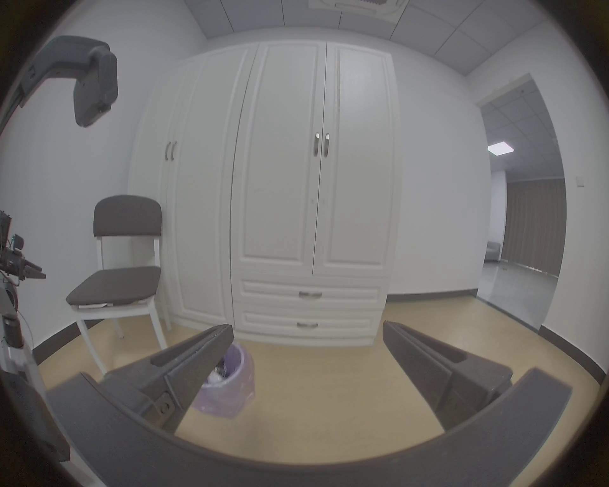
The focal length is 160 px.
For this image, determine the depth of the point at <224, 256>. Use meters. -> 0.752 m
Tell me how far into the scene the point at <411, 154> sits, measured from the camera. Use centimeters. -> 113.1 cm
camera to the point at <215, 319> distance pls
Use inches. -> 32.1 in
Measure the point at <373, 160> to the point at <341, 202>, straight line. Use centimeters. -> 25.4 cm
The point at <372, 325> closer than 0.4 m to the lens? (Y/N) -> N
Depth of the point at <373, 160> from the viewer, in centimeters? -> 67.4 cm
